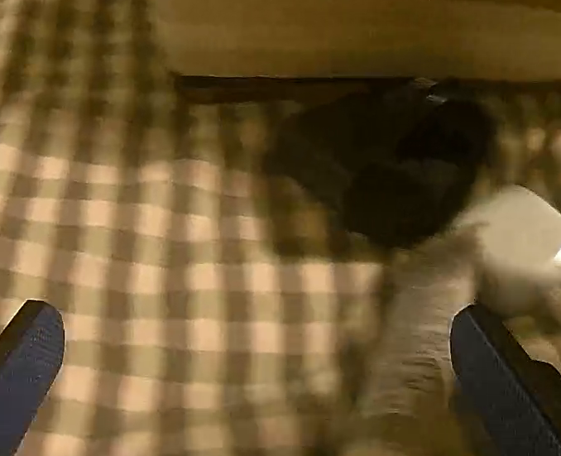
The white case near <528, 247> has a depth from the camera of 17.1 centimetres.
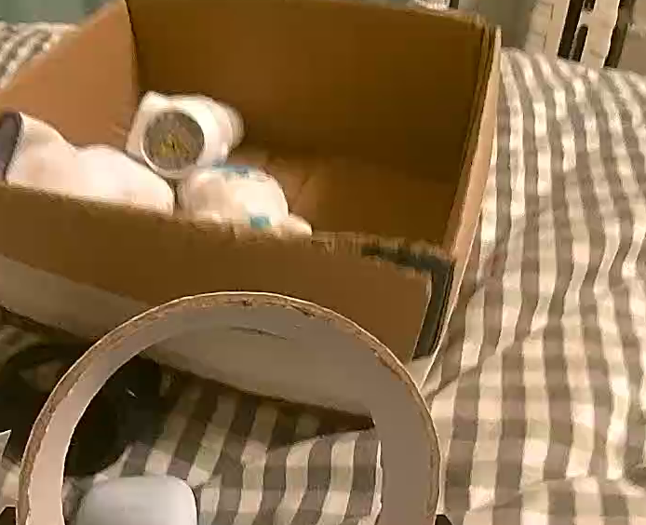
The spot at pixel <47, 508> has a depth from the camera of 9.0 centimetres.
